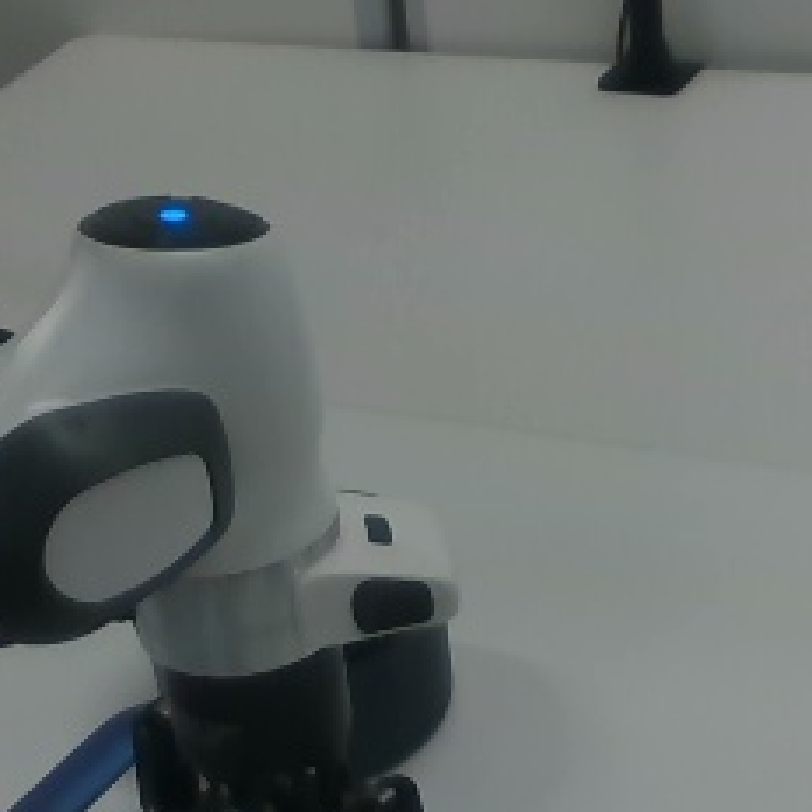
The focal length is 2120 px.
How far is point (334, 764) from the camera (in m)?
0.867
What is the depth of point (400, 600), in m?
0.824
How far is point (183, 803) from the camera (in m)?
0.951
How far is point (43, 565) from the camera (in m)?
0.716
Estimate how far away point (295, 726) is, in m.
0.846
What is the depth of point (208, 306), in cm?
74.7
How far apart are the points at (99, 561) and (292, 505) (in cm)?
9.8
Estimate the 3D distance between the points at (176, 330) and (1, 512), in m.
0.092
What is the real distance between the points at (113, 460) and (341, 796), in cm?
21.2
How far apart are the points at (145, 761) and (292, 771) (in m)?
0.105
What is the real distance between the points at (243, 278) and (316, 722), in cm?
19.6
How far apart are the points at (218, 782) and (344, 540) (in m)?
0.133
